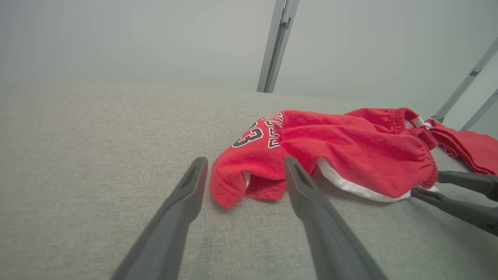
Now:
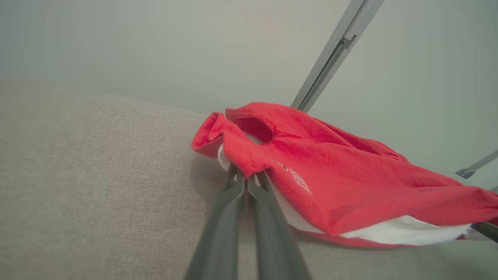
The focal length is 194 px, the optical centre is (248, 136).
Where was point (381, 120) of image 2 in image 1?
[340, 86]
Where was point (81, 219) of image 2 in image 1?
[112, 116]
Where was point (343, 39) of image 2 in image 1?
[282, 22]
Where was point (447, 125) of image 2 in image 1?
[399, 78]
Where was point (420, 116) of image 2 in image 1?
[372, 75]
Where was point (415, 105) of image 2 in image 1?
[364, 66]
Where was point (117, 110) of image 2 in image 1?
[122, 83]
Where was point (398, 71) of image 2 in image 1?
[338, 40]
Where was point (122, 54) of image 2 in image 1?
[118, 69]
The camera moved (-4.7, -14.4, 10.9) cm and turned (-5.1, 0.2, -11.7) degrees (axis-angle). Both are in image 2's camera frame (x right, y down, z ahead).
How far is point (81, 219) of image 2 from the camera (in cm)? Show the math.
In image 1: (112, 116)
Lens distortion: too large to triangulate
Depth ~ 13.4 cm
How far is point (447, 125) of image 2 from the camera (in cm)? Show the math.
In image 1: (399, 78)
Lens distortion: too large to triangulate
Depth ~ 68.5 cm
